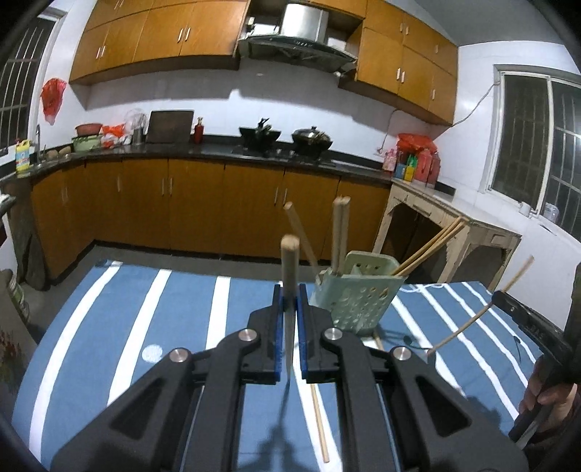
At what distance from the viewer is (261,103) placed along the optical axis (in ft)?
5.386

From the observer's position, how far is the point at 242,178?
1362 millimetres

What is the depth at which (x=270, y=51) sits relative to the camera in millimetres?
1245

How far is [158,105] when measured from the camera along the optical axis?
4.828ft

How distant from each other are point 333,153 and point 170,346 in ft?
6.465

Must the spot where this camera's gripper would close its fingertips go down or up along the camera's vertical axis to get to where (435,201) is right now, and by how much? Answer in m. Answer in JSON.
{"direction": "up", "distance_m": 0.230}

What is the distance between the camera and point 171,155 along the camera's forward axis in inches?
47.68

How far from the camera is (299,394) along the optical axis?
0.832 ft

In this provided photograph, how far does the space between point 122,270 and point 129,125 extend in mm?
1830

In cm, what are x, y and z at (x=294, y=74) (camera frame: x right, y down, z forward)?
(4.0, -140.6, 155.7)

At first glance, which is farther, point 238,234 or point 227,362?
point 238,234

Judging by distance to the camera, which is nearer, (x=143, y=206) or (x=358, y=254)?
(x=358, y=254)

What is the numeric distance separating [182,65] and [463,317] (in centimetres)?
225.5

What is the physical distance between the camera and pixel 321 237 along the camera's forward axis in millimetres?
1651

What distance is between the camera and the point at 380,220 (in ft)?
5.417

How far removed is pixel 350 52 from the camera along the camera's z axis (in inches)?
53.63

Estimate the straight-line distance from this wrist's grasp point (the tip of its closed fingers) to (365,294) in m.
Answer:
0.219

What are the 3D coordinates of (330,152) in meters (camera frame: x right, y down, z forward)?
(0.373, -0.767, 1.910)

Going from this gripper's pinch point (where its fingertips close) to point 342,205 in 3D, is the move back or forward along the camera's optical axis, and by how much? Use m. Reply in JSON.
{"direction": "forward", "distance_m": 0.070}

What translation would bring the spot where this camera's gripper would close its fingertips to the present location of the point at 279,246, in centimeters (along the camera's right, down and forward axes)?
(-8.0, 3.7, 150.4)

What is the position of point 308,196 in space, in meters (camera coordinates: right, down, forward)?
(0.124, -0.274, 1.486)

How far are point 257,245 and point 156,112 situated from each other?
4.862 ft

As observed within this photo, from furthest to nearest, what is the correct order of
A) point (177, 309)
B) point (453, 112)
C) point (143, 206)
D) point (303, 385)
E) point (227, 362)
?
point (453, 112) > point (143, 206) > point (177, 309) > point (303, 385) > point (227, 362)

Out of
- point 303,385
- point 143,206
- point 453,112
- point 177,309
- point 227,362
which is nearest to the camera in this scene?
point 227,362

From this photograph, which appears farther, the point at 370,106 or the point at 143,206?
the point at 370,106

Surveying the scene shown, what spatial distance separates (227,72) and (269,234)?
4.739 feet

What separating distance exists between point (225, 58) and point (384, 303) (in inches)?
69.35
